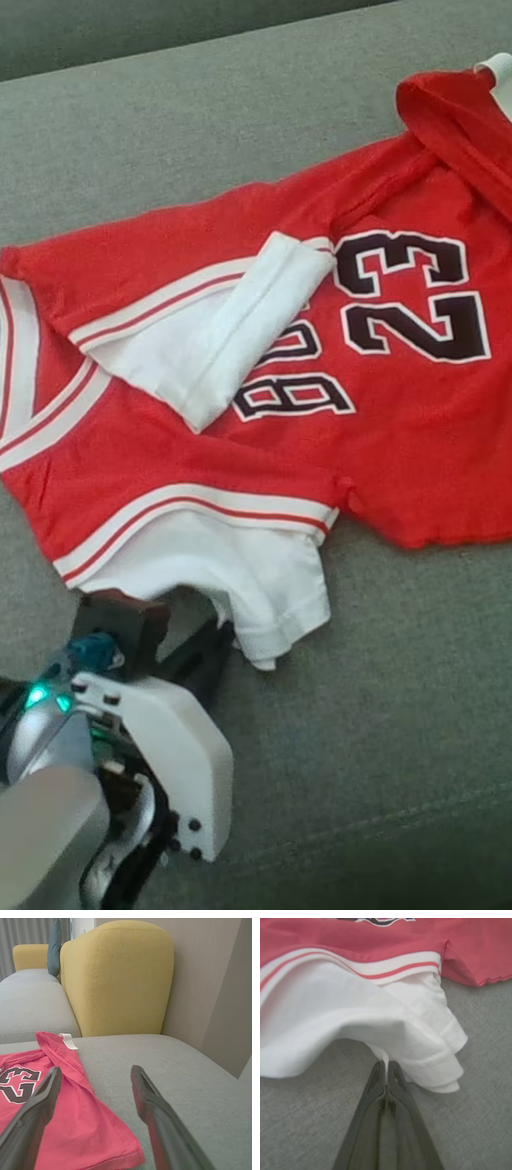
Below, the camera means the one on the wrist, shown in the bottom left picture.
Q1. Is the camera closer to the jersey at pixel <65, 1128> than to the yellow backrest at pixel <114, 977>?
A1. Yes

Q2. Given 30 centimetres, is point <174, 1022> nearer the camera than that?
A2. No

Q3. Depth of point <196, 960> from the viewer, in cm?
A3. 57.8 centimetres.

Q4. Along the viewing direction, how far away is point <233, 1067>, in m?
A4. 0.699 metres from the camera.

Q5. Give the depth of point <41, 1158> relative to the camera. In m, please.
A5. It's 0.171 metres away.

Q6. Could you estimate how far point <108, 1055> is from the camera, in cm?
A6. That's 39.9 centimetres.

